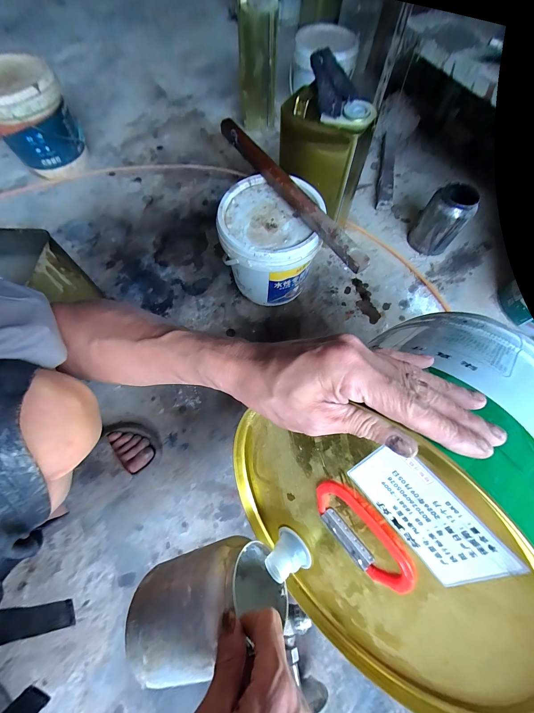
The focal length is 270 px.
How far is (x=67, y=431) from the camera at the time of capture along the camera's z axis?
0.642 ft

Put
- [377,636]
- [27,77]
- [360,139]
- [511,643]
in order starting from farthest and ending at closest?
[27,77] → [360,139] → [377,636] → [511,643]

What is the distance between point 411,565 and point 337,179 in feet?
2.02

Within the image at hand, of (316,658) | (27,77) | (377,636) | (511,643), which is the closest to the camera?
(511,643)

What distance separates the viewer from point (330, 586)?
0.27 metres

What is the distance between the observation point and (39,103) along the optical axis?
2.102 feet

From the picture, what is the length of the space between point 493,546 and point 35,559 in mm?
666

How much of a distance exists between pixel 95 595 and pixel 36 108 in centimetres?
104.8

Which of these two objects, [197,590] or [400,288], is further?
[400,288]

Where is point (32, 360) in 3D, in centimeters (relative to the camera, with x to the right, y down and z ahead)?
(-17.7, 0.3, 20.5)

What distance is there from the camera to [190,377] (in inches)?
8.66

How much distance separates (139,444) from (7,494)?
0.37 meters

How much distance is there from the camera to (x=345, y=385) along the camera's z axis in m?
0.16

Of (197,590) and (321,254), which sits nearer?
(197,590)

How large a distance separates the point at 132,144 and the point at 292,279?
73.7 cm

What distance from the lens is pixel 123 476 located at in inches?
18.80

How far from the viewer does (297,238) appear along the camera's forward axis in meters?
0.49

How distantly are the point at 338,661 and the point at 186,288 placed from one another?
2.465 ft

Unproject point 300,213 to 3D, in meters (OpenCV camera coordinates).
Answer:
(0.059, -0.252, 0.478)

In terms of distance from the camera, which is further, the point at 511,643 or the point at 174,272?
the point at 174,272

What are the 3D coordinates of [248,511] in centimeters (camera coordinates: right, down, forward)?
(-2.3, 19.5, 33.9)

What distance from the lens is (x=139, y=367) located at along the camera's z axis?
23.6 centimetres

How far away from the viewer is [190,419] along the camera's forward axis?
0.56 metres
